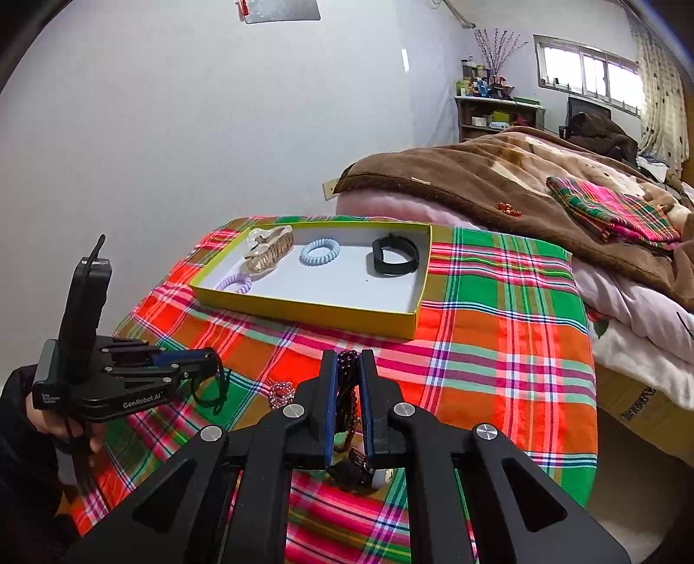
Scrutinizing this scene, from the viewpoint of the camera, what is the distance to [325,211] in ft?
4.25

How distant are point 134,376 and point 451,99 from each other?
2.38 metres

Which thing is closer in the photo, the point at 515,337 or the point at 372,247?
the point at 515,337

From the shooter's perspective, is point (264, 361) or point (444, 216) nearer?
point (264, 361)

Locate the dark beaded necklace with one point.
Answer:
(347, 391)

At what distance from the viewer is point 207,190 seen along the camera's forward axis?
866mm

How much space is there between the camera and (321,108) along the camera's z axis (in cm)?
102.1

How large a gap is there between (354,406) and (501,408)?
0.391 feet

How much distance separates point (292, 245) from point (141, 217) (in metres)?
0.76

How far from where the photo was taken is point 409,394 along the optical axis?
184mm

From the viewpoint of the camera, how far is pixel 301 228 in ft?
1.22

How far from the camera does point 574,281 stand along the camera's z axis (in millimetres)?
234

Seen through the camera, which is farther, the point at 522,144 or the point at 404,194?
the point at 522,144

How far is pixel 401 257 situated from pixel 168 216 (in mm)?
890

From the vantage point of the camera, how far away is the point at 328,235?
0.36m

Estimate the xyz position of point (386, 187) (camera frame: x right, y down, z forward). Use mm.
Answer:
(81, -205, 494)

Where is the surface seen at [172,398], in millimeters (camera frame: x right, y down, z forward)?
(-130, 81, 160)

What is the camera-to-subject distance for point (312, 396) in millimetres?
88
